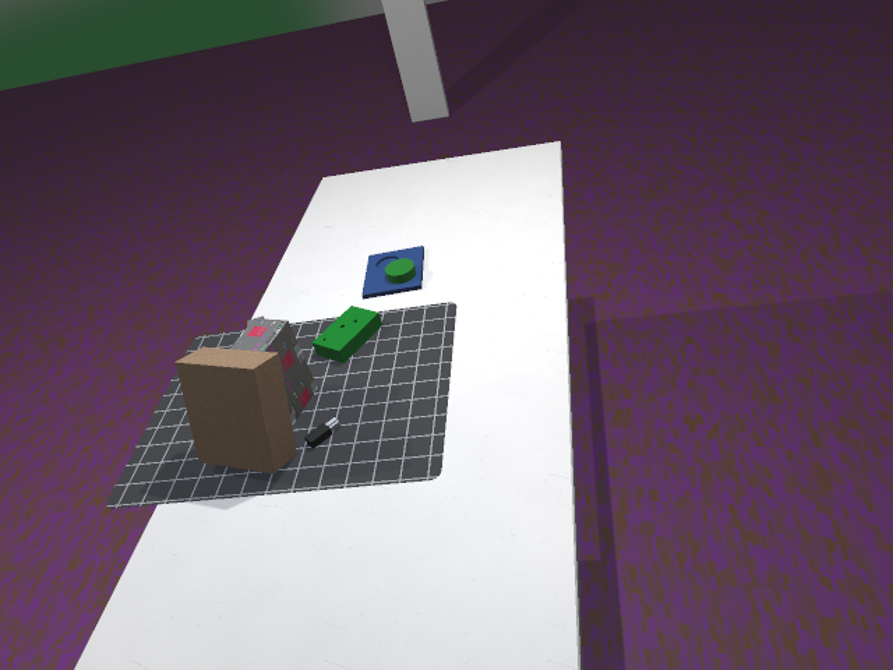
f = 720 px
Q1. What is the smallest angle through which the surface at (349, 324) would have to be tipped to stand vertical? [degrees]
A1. 90°

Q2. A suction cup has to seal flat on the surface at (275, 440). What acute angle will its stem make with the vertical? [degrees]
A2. 90°

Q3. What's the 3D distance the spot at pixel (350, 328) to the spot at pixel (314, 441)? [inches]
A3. 8.0 inches

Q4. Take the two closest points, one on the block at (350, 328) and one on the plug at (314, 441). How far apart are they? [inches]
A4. 4.6 inches

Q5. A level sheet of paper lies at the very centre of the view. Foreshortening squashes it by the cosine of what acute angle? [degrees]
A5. 53°

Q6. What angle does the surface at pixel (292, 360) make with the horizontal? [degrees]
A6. 90°

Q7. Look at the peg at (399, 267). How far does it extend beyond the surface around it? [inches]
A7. 0.6 inches

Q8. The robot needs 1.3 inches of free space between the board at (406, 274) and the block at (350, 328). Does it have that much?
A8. Yep

